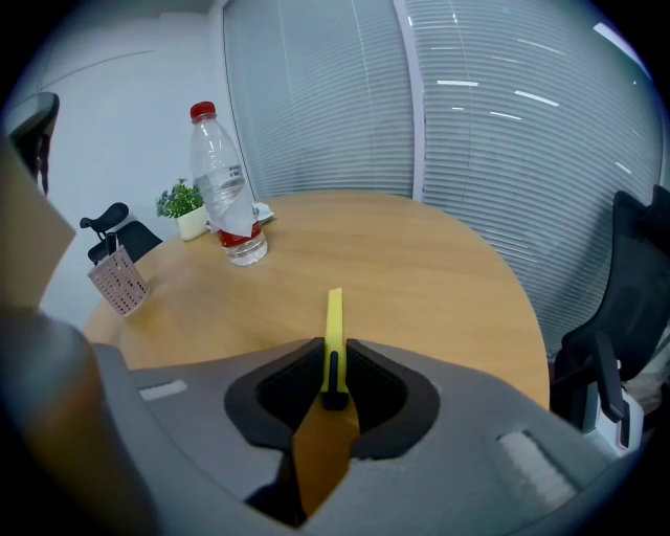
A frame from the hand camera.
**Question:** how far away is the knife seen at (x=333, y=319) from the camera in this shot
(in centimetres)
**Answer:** About 12.4 cm.

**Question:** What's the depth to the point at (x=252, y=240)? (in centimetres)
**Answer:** Around 20.3 cm.

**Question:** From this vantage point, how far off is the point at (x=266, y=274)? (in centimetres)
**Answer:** Depth: 18.7 cm.

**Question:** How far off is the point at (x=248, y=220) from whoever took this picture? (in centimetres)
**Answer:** It's 18.8 cm away.

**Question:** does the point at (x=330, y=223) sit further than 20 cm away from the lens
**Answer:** Yes.

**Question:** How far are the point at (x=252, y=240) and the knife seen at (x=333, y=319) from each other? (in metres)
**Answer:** Roughly 0.159 m in a straight line.

